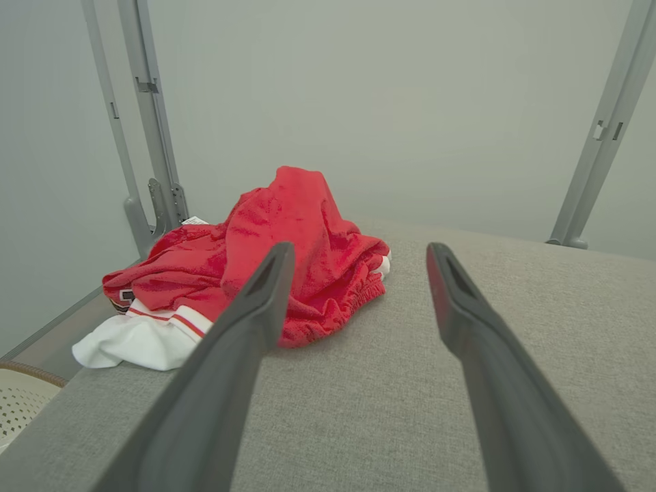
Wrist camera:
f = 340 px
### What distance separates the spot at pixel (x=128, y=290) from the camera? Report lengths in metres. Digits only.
0.356

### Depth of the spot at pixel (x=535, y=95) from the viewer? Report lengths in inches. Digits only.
23.7

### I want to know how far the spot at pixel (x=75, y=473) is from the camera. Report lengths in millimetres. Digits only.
215

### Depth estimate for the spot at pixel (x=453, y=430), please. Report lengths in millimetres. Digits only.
226

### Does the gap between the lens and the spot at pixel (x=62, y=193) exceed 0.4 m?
yes

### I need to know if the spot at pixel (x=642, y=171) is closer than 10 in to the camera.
no

